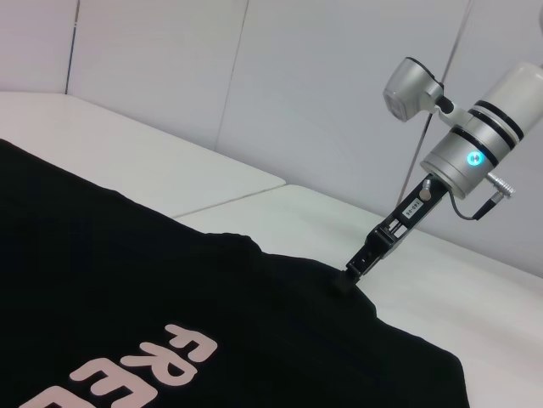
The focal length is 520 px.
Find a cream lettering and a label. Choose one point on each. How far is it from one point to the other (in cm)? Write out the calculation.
Cream lettering: pixel (163, 357), depth ≈ 37.0 cm
Label: pixel (416, 206), depth ≈ 47.6 cm
Offset across the image ≈ 23.7 cm
Depth offset = 47.6 − 37.0 = 10.6 cm
Distance = √(offset across the image² + depth offset²) = √(23.7² + 10.6²) = 26.0 cm
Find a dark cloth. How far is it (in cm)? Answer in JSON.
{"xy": [100, 271], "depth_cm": 46.1}
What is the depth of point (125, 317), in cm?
40.5
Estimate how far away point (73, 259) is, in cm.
46.9
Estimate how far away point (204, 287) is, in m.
0.475
